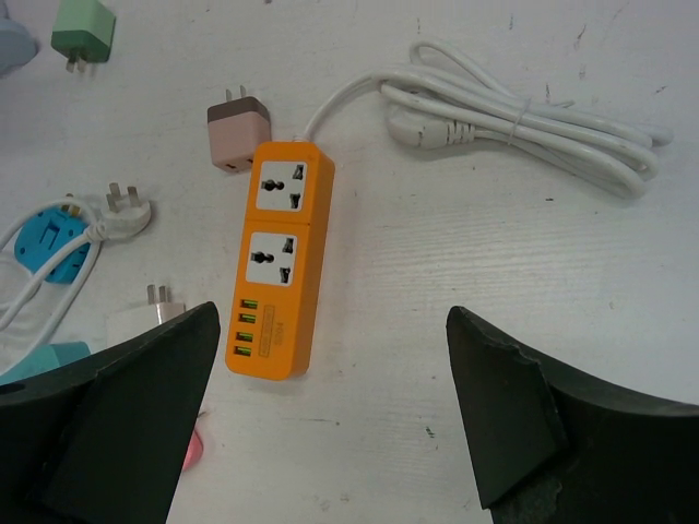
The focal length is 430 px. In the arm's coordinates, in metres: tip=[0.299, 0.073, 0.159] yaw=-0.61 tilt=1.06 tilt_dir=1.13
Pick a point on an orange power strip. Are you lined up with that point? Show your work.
Orange power strip: at (282, 246)
Spot straight below the gripper: (402, 325)
Offset right in the image ~ -0.073 m
Offset up in the image ~ 0.050 m
Image right, in the arm's axes = (cos(yaw), sin(yaw)) = (cos(-0.61), sin(-0.61)) = (0.820, -0.573)
Image up, in the arm's axes = (-sin(yaw), cos(yaw)) = (0.573, 0.820)
Move = offset right * image right + offset up * image up = -0.073 * (0.820, -0.573) + 0.050 * (0.573, 0.820) = (-0.031, 0.083) m
Target = tip + move = (0.299, 0.073) + (-0.031, 0.083) = (0.268, 0.156) m
Length of the move = sqrt((-0.031)**2 + 0.083**2) = 0.089 m
Lined up (within 0.02 m)? 0.089 >= 0.02, so no
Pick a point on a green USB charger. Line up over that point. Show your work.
Green USB charger: at (83, 27)
Spot straight below the gripper: (402, 325)
Offset right in the image ~ -0.260 m
Offset up in the image ~ 0.246 m
Image right, in the arm's axes = (cos(yaw), sin(yaw)) = (cos(-0.61), sin(-0.61)) = (0.820, -0.573)
Image up, in the arm's axes = (-sin(yaw), cos(yaw)) = (0.573, 0.820)
Move = offset right * image right + offset up * image up = -0.260 * (0.820, -0.573) + 0.246 * (0.573, 0.820) = (-0.072, 0.351) m
Target = tip + move = (0.299, 0.073) + (-0.072, 0.351) = (0.227, 0.424) m
Length of the move = sqrt((-0.072)**2 + 0.351**2) = 0.358 m
Lined up already (within 0.02 m)? 0.358 >= 0.02, so no
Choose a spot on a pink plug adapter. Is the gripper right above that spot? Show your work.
Pink plug adapter: at (238, 122)
Spot straight below the gripper: (402, 325)
Offset right in the image ~ -0.110 m
Offset up in the image ~ 0.142 m
Image right, in the arm's axes = (cos(yaw), sin(yaw)) = (cos(-0.61), sin(-0.61)) = (0.820, -0.573)
Image up, in the arm's axes = (-sin(yaw), cos(yaw)) = (0.573, 0.820)
Move = offset right * image right + offset up * image up = -0.110 * (0.820, -0.573) + 0.142 * (0.573, 0.820) = (-0.009, 0.179) m
Target = tip + move = (0.299, 0.073) + (-0.009, 0.179) = (0.290, 0.252) m
Length of the move = sqrt((-0.009)**2 + 0.179**2) = 0.179 m
Lined up (within 0.02 m)? 0.179 >= 0.02, so no
